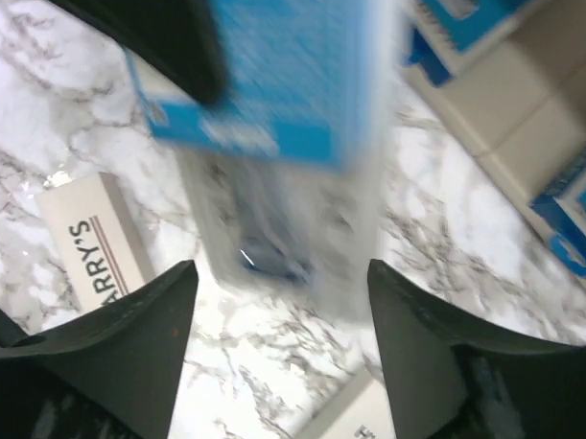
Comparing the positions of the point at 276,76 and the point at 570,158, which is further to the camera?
the point at 570,158

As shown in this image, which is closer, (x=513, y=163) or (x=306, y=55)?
(x=306, y=55)

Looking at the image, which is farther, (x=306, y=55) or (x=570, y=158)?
(x=570, y=158)

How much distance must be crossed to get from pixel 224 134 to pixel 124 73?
277 mm

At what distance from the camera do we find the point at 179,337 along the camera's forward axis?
0.413ft

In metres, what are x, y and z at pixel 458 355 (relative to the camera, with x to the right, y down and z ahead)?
(0.030, 0.025, 0.067)

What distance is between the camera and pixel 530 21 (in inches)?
14.08

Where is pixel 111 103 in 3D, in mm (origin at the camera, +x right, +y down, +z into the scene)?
(-168, -108, 349)

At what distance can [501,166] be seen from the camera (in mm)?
357

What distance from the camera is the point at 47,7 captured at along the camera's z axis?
342 millimetres

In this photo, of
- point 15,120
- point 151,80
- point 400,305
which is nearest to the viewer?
point 400,305

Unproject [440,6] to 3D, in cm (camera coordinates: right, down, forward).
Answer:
(12.5, -18.0, 31.3)

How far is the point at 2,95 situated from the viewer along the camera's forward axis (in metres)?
0.34

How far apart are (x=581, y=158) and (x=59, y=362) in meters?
0.43

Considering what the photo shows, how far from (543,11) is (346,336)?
37.1 centimetres

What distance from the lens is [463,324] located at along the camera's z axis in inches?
3.24

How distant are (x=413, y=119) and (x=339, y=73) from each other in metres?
0.29

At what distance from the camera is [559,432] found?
0.154ft

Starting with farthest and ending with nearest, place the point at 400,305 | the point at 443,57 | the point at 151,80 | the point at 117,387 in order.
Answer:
the point at 443,57 → the point at 151,80 → the point at 400,305 → the point at 117,387

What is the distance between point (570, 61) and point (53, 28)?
1.617 ft

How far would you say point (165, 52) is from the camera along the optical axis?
4.58 inches

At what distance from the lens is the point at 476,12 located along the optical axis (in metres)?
0.32

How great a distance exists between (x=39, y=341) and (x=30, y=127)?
34.6 centimetres
